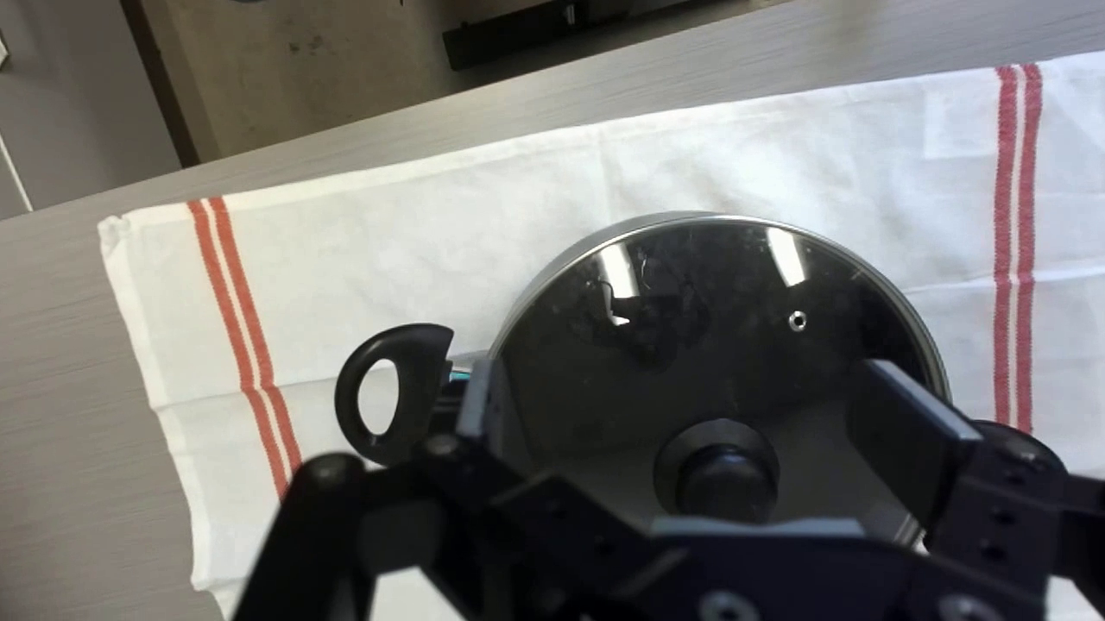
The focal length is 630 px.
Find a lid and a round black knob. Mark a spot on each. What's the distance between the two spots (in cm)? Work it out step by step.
Lid: pixel (688, 333), depth ≈ 32.6 cm
Round black knob: pixel (727, 488), depth ≈ 29.5 cm
Gap across the image ≈ 7.2 cm
Depth gap = 32.6 − 29.5 = 3.1 cm
Straight-line distance = √(gap across the image² + depth gap²) = √(7.2² + 3.1²) = 7.8 cm
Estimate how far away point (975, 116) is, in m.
0.409
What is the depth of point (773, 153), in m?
0.419
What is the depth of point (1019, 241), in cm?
42.2
